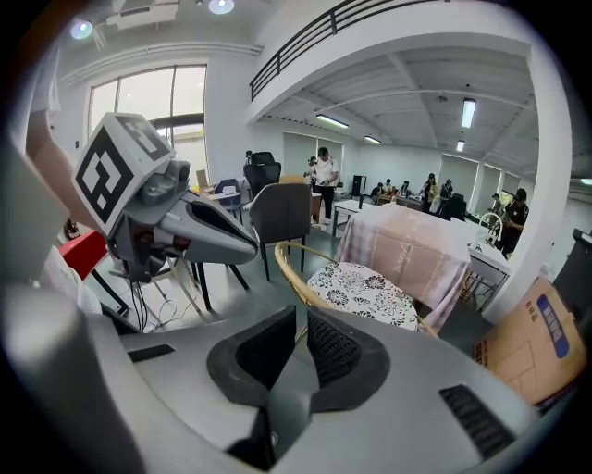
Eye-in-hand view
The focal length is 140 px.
1. What's the distance to the point at (236, 156) from the camera position (cm)?
Roughly 333.8 cm.
2. Give me the depth of the point at (203, 186). (Unit: cm)
Roughly 301.0 cm.
3. From where this photo was taken, how far away is the point at (331, 282) (cm)?
Roughly 53.4 cm.
4. Of the point at (286, 236) and the point at (380, 255), which sits deeper in the scene?
The point at (286, 236).
5. Can you tell how far the point at (265, 316) is from the camera (cm)?
Roughly 8.7 cm.
6. What's the camera's distance to the point at (309, 198) (cm)?
Roughly 85.1 cm.
